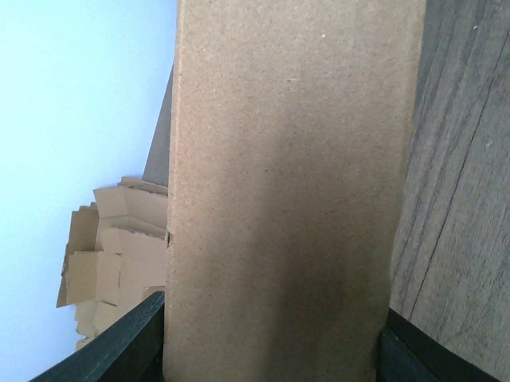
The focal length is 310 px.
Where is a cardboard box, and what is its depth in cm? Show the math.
Location: (295, 91)
Opposite edges: (169, 186), (402, 194)
Size in the image = √((402 − 169)² + (194 − 186)²) = 233 px
Real size ≈ 4.8 cm
Depth = focal length × real size / size in the image = 310 × 4.8 / 233 = 6.4 cm
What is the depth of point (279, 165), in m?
0.064
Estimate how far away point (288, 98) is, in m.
0.063
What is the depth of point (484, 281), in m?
0.199
